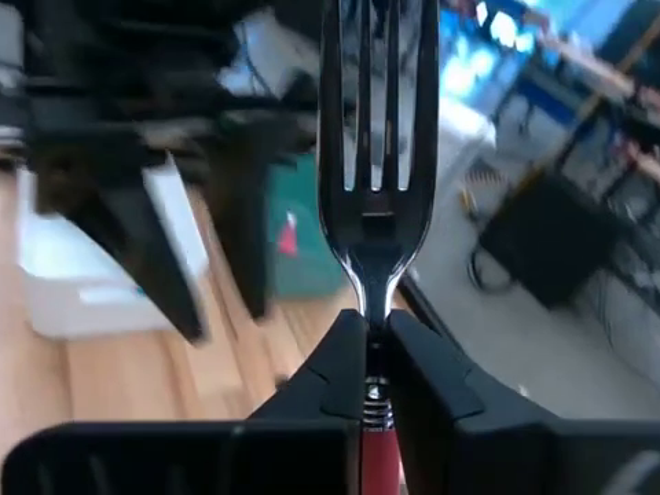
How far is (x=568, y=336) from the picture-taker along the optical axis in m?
2.276

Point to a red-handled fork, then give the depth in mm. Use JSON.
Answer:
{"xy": [376, 237], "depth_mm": 101}

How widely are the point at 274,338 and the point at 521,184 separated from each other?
222.2cm

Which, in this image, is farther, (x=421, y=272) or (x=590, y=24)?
(x=590, y=24)

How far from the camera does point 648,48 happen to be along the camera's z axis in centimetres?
234.5

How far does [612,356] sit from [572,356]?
0.322 m

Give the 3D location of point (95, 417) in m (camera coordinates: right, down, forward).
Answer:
(-0.177, 0.128, 0.336)

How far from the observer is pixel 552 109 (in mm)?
3762

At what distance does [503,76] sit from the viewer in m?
4.164

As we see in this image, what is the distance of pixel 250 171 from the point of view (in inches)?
6.62

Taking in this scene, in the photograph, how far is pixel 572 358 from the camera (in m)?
2.146

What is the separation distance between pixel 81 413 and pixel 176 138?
267mm

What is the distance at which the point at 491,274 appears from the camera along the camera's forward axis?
7.876 ft

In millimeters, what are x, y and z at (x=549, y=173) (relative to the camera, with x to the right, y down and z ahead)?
(1136, -381, 2276)

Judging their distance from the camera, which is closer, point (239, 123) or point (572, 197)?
point (239, 123)

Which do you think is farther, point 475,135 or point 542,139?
point 542,139

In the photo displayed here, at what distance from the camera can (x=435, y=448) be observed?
69mm

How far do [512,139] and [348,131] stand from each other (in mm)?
4739
